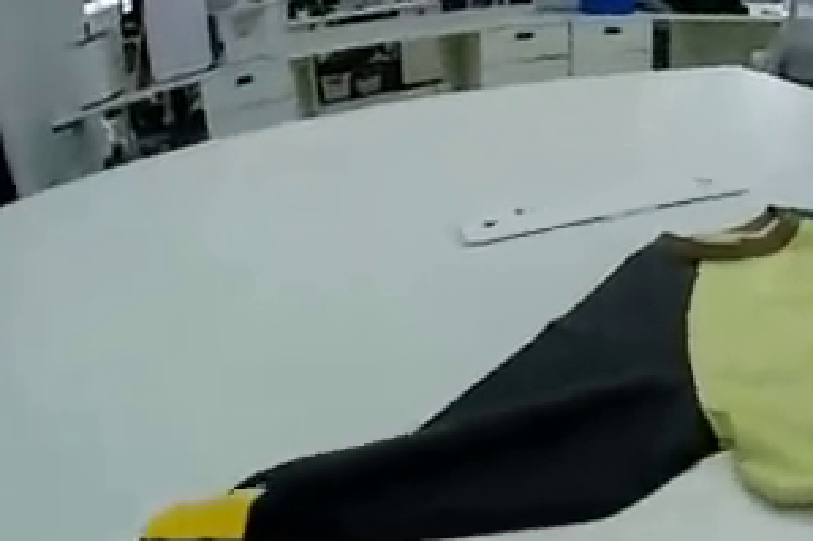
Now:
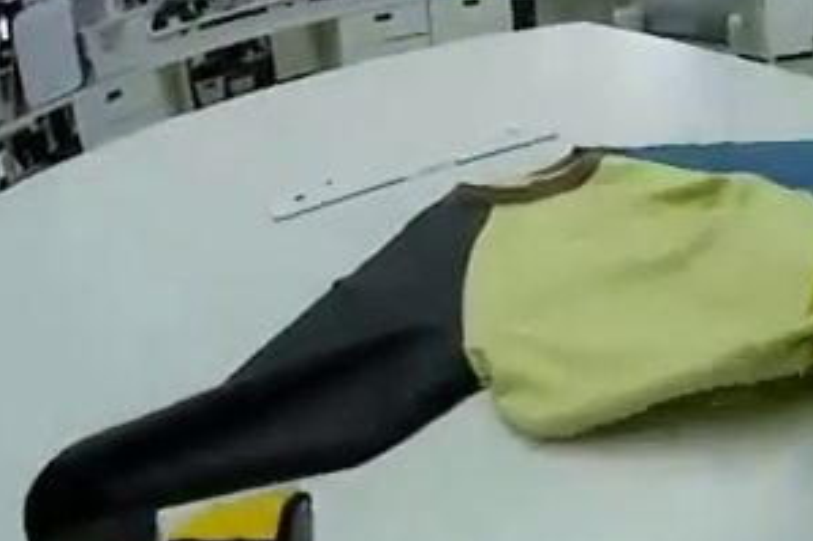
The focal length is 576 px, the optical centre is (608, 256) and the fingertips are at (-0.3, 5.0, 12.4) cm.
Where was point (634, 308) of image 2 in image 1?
out of view
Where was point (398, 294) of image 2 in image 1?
[623, 344]
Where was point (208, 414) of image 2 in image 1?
[444, 450]
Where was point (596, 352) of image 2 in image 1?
out of view
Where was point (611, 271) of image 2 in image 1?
out of view
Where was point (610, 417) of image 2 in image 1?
out of view
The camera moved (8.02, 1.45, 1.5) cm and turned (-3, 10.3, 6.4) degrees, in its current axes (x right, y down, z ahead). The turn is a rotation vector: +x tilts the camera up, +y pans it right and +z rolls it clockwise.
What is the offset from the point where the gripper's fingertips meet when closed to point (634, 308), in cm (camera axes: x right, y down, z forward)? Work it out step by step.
Same point in image 1: out of view, so can't triangulate
Depth ≈ 32.1 cm
Right of the camera = (x - centre x) · depth / focal length = (634 - 608) · 32.1 / 576 = 1.4 cm
Down from the camera = (y - centre y) · depth / focal length = (308 - 256) · 32.1 / 576 = 2.9 cm
From the fingertips = (right, down, depth) - fingertips = (1.4, 2.9, 32.1) - (-0.3, 5.0, 12.4) = (1.7, -2.1, 19.7) cm
If I closed now, would that point be between the fingertips? no
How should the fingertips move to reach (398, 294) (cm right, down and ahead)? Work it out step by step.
Same point in image 1: (623, 344)
Lens distortion: too large to triangulate
Depth ≈ 33.7 cm
Right of the camera ≈ -12.9 cm
Down from the camera ≈ 2.4 cm
From the fingertips = (right, down, depth) - fingertips = (-12.9, 2.4, 33.7) - (-0.3, 5.0, 12.4) = (-12.6, -2.6, 21.3) cm
If I closed now, would that point be between the fingertips? no
